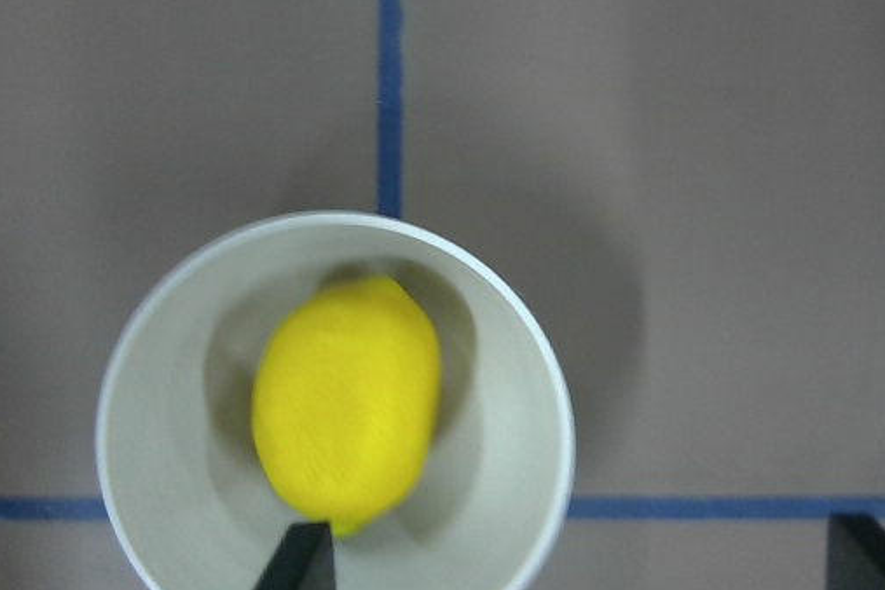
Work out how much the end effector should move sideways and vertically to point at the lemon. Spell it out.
left: seven centimetres, then up: one centimetre
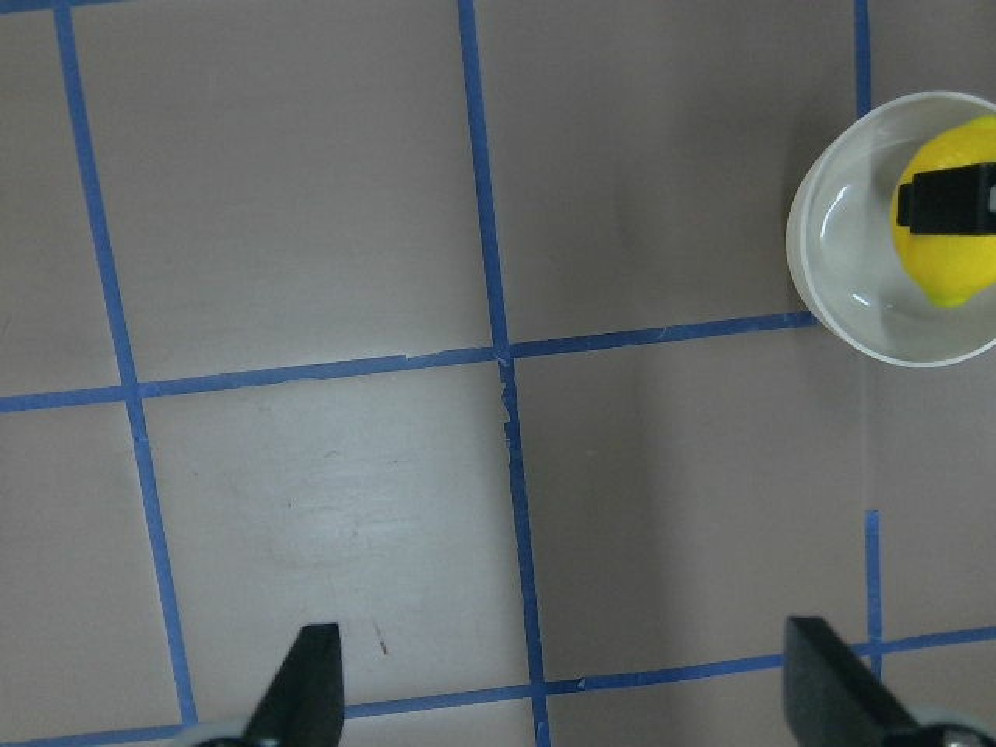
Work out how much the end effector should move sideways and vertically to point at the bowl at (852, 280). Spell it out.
right: twenty-one centimetres, then up: eight centimetres
